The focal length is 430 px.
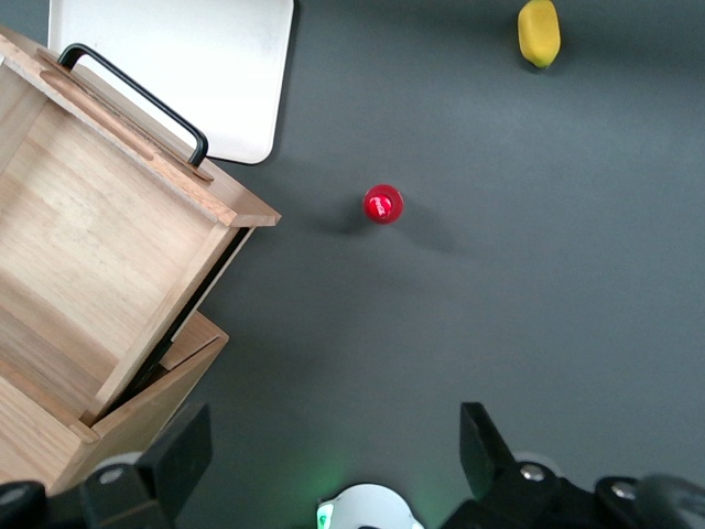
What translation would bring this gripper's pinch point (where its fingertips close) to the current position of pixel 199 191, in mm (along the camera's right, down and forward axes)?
(-129, -118, 218)

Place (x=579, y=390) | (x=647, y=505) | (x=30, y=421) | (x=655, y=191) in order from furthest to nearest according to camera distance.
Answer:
1. (x=579, y=390)
2. (x=655, y=191)
3. (x=30, y=421)
4. (x=647, y=505)

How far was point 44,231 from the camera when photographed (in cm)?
49.1

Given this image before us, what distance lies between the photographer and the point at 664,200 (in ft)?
2.05

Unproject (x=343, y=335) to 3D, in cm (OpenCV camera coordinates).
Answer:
(-2.4, 11.7, 70.4)

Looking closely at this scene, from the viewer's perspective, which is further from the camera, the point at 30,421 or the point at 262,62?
the point at 262,62

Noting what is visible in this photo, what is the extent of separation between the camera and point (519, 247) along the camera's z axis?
656 mm

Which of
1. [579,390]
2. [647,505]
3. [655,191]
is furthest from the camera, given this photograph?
[579,390]

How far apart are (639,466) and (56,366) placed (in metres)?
0.87

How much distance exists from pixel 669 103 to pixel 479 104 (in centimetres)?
26.8

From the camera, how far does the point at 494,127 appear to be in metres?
0.63

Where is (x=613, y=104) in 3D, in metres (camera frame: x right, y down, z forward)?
(0.371, -0.234, 0.612)

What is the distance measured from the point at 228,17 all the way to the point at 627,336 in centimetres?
79.0

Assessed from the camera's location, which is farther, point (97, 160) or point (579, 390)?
point (579, 390)

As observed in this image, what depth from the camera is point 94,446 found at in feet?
1.32

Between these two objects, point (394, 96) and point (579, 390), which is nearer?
point (394, 96)

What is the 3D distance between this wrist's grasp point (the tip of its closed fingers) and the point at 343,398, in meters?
0.59

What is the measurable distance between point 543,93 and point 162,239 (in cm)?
55.9

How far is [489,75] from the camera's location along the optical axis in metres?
0.62

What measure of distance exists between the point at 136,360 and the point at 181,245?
0.13m

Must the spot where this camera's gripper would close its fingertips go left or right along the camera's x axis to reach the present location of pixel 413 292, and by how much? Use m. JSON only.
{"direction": "right", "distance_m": 0.099}

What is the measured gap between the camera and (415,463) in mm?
729

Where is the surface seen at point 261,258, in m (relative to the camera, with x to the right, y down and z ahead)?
(-0.157, -0.011, 0.695)

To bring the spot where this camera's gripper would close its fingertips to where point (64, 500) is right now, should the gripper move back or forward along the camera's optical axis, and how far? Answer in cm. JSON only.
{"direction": "back", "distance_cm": 5.7}

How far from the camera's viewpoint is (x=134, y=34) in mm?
654

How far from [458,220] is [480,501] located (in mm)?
601

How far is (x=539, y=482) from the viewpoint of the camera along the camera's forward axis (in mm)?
92
